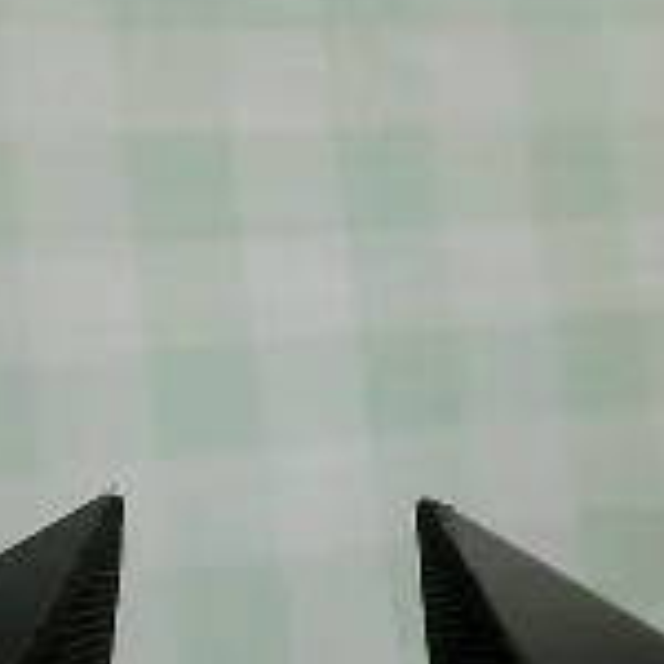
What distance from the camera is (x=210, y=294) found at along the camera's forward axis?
378 mm

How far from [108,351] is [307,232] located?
0.085 meters

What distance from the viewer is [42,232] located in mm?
362

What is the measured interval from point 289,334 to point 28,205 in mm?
101

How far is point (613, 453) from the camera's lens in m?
0.416

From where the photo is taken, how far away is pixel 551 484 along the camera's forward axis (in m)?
0.407

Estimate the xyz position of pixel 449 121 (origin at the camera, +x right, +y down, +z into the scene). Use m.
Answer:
(0.045, -0.080, 0.413)

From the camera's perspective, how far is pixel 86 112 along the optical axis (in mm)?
371

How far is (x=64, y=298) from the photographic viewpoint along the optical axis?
14.24 inches

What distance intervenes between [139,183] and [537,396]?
169 mm

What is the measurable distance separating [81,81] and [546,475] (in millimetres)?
224

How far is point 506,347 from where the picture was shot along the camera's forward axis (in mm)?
408

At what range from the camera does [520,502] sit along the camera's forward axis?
0.403 metres

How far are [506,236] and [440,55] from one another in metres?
0.074

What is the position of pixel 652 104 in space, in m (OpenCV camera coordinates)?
(0.130, -0.092, 0.441)

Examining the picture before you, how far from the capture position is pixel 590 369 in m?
0.418

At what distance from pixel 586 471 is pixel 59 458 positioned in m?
0.199

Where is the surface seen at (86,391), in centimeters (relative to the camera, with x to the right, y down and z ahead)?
(-8.4, 2.0, 36.0)
